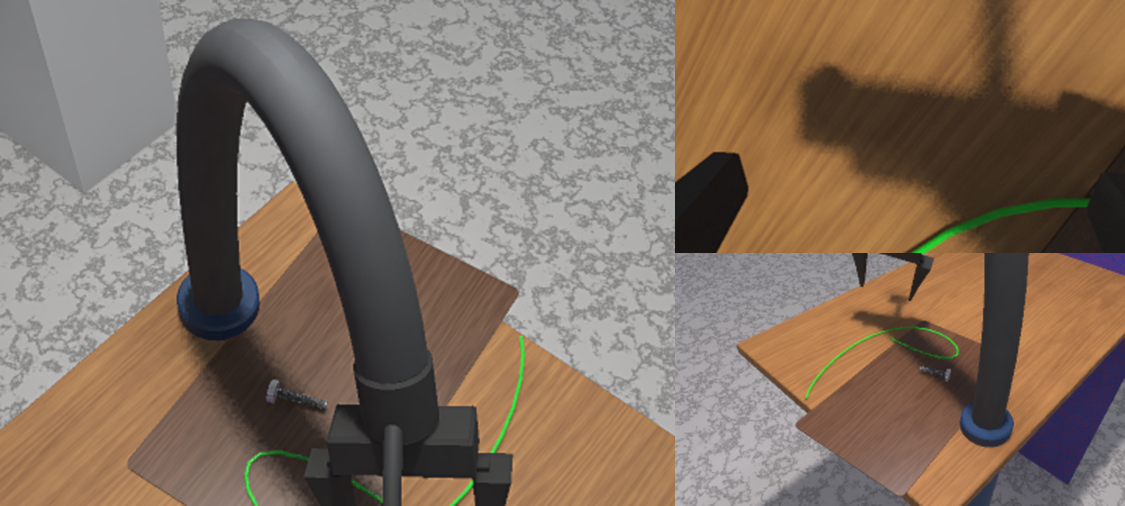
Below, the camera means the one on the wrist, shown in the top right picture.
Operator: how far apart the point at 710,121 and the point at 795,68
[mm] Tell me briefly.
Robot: I'd say 68 millimetres.
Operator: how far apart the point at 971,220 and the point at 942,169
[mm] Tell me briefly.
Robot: I'd say 30 millimetres.
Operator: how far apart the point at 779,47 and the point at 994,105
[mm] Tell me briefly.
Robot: I'd say 117 millimetres.
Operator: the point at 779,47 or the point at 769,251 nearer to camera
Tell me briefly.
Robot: The point at 779,47 is closer to the camera.
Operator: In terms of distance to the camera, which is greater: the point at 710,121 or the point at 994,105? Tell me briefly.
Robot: Farther: the point at 710,121
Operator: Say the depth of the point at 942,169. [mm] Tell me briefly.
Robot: It's roughly 184 millimetres from the lens.
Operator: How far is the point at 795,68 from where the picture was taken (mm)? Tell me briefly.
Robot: Its depth is about 192 millimetres.
